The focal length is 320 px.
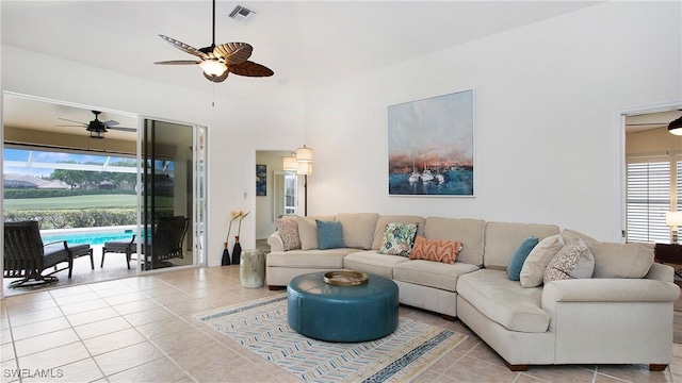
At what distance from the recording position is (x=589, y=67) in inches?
131

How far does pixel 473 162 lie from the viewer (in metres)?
4.10

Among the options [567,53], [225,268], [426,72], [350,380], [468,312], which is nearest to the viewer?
[350,380]

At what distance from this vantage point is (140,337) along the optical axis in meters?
2.79

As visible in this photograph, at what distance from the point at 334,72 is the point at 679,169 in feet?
19.1

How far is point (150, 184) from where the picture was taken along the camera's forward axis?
16.9ft

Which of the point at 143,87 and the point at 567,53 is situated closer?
the point at 567,53

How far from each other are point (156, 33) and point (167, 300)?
3.12 meters

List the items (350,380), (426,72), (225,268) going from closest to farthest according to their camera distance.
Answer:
(350,380)
(426,72)
(225,268)

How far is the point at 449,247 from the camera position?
3684mm

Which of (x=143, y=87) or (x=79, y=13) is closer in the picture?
(x=79, y=13)

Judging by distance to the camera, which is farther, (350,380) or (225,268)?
(225,268)

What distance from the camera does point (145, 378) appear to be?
7.11ft

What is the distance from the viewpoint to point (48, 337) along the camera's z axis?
279 cm

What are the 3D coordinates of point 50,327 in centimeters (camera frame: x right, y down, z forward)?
(-270, 126, 301)

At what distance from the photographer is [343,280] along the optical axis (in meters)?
3.08

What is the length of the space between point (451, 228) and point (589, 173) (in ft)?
4.90

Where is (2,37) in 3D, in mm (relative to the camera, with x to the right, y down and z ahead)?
(-3905, -1777, 3736)

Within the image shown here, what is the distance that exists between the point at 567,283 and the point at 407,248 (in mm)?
1921

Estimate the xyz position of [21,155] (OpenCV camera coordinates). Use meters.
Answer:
(-7.43, -0.83, 7.53)

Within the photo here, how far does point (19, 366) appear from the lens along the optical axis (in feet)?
7.57

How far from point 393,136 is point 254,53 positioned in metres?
2.27

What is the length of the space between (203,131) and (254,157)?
994 millimetres
